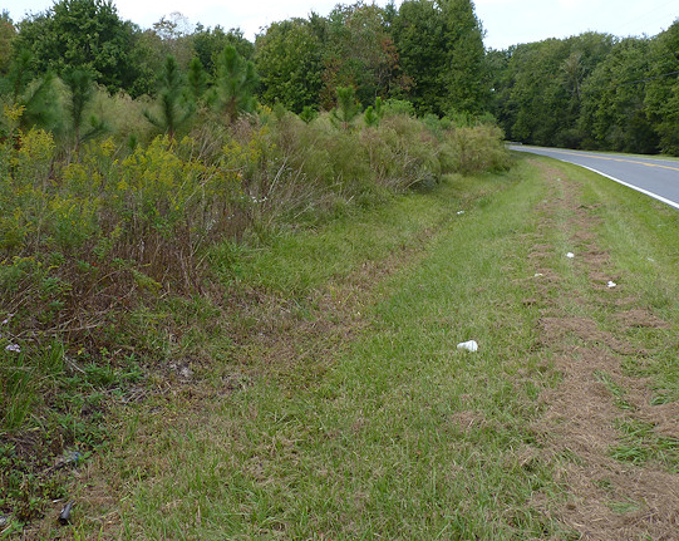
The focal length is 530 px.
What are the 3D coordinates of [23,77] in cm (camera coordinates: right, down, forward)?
(-404, -247, 641)

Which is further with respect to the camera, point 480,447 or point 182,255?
point 182,255

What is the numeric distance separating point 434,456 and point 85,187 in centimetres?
379

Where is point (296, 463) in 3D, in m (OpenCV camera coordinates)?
(-0.24, 1.05, 2.87)

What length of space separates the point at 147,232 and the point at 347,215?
4.92m

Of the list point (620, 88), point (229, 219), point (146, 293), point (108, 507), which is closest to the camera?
point (108, 507)

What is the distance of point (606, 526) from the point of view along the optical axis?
235 cm

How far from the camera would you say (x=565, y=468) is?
275cm

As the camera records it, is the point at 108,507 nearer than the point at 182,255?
Yes

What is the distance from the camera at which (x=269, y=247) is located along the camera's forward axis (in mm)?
6672

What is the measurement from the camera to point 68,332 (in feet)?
12.2

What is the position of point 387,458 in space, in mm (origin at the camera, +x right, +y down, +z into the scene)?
(249, 1011, 2875)

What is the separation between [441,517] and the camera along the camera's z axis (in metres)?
2.41

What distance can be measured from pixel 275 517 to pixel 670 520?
171 centimetres

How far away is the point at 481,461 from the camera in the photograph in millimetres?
2845

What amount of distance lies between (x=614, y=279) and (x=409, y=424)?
3815mm

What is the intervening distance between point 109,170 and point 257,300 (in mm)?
1988

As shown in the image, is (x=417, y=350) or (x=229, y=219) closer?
(x=417, y=350)

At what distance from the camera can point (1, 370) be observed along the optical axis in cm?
302

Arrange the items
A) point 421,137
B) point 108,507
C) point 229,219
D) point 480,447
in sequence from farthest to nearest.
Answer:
point 421,137 > point 229,219 > point 480,447 > point 108,507

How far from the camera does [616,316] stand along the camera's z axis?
4778 millimetres

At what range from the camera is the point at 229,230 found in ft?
21.1

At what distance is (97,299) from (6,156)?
176cm
